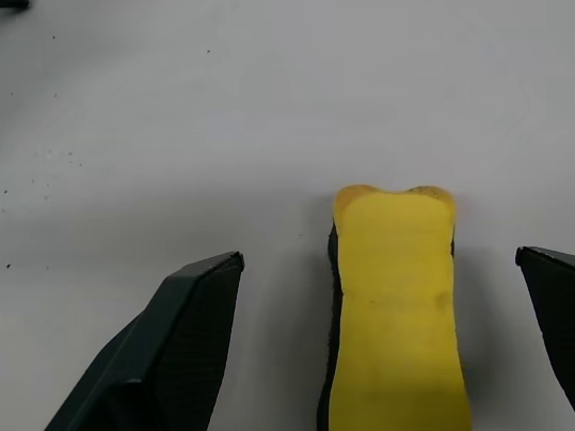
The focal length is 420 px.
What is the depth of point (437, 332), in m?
0.099
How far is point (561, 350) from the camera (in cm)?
8.4
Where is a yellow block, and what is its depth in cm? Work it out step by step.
Position in the image: (397, 395)
Edges: (341, 324), (455, 326)
Size in the image = √((455 − 341)² + (326 − 324)²) = 114 px
Actual size ≈ 2.7 cm
Distance from the camera = focal length × actual size / size in the image = 420 × 2.7 / 114 = 9.9 cm
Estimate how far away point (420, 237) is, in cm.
11.0
